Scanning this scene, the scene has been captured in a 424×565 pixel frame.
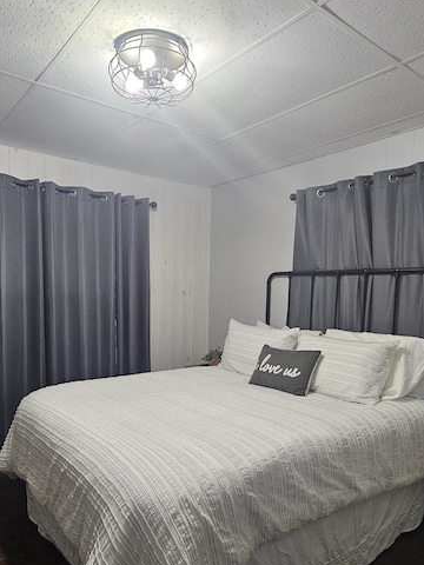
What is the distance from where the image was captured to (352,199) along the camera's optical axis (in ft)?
10.3

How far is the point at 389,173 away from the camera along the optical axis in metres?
2.96

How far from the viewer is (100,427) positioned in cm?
175

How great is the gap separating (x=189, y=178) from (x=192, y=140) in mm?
979

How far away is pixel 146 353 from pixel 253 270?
126 centimetres

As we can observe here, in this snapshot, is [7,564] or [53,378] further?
[53,378]

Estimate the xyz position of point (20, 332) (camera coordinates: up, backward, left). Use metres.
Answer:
(-0.40, -3.08, 1.47)

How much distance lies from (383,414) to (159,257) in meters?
2.53

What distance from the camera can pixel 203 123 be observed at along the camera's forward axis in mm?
2761

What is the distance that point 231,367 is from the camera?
3184 millimetres

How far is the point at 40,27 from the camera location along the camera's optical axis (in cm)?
175

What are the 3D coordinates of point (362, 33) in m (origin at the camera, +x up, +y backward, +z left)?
(1.00, -1.87, -0.60)

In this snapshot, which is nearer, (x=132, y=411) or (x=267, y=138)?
(x=132, y=411)

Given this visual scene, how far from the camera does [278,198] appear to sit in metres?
3.73

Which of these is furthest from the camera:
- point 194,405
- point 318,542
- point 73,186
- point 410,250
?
point 73,186

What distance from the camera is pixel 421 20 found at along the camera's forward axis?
1775mm

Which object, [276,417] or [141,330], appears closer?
[276,417]

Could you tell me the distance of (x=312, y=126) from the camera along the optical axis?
283 cm

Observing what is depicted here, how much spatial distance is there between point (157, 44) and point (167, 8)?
155mm

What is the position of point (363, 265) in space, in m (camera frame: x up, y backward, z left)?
(0.10, -3.05, -1.06)

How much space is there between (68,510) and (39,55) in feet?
6.42

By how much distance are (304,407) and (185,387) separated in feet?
2.49

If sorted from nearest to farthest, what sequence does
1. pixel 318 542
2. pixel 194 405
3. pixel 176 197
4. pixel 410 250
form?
pixel 318 542
pixel 194 405
pixel 410 250
pixel 176 197
